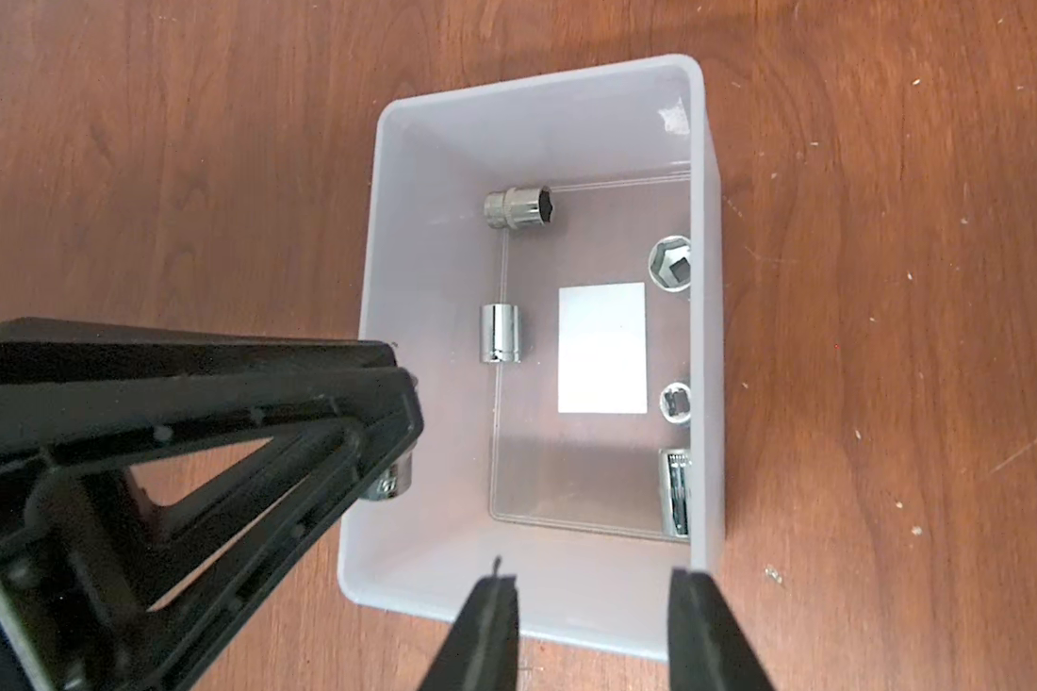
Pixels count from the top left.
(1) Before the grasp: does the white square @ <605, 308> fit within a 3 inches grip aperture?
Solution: Yes
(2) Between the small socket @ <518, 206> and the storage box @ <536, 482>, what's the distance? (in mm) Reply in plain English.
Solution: The Euclidean distance from the small socket @ <518, 206> to the storage box @ <536, 482> measures 99 millimetres.
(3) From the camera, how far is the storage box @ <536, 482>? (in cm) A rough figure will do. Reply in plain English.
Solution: The range from the camera to the storage box @ <536, 482> is 24 centimetres.
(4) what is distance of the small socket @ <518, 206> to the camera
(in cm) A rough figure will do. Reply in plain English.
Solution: The small socket @ <518, 206> appears at a camera distance of 25 centimetres.
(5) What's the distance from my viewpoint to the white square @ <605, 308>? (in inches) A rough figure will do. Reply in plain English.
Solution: The white square @ <605, 308> sits 10 inches from the camera.
